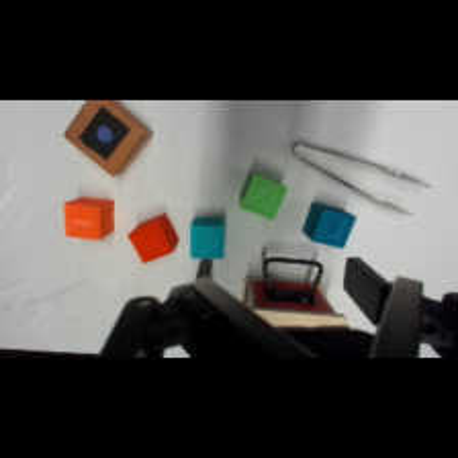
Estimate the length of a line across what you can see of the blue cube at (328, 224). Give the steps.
Actual size ~ 5.8 cm
Opposite edges: (322, 242), (334, 207)
Size in the image = sqrt((334 - 322)**2 + (242 - 207)**2) = 37 px
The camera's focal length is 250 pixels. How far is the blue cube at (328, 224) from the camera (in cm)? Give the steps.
Depth = focal length * actual size / size in the image = 250 * 5.8 / 37 = 39.2 cm
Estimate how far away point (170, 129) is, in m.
0.39
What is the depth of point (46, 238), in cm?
44.3
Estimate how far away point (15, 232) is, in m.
0.44
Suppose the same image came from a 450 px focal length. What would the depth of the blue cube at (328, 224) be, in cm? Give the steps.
Depth = focal length * actual size / size in the image = 450 * 5.8 / 37 = 70.5 cm
